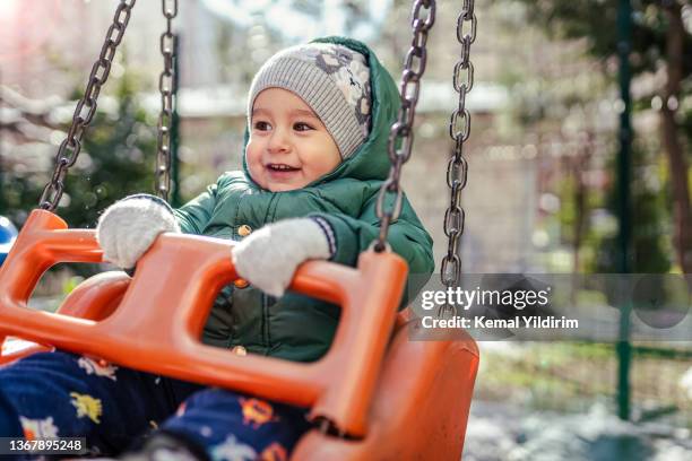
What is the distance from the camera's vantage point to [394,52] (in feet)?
15.3

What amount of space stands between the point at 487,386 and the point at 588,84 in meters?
1.54

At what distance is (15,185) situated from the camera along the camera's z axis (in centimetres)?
379

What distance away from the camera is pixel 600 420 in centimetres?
307

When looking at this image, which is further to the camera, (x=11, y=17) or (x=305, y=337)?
(x=11, y=17)

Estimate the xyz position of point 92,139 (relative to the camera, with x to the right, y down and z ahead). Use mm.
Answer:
(-1175, -421, 3936)

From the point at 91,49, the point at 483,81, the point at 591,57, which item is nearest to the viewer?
the point at 591,57

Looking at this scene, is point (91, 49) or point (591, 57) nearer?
point (591, 57)

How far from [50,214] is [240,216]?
28 cm

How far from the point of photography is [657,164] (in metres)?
3.87

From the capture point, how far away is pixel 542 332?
3533 millimetres

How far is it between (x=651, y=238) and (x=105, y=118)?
256 cm

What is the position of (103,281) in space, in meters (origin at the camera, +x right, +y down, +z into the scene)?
(-0.38, 0.08, 1.32)

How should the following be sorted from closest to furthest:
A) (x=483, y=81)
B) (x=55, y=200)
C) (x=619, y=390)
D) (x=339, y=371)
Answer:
(x=339, y=371) → (x=55, y=200) → (x=619, y=390) → (x=483, y=81)

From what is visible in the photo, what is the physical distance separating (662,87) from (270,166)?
2.96 metres

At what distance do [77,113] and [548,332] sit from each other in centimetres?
270

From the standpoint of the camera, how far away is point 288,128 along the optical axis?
4.33 ft

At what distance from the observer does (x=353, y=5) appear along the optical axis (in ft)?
12.7

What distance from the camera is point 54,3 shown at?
549cm

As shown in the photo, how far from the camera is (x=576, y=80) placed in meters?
4.19

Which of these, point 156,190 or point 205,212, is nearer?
point 205,212

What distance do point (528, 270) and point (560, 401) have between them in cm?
109

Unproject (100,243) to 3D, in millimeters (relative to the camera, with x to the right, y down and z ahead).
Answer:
(-321, 17, 1108)
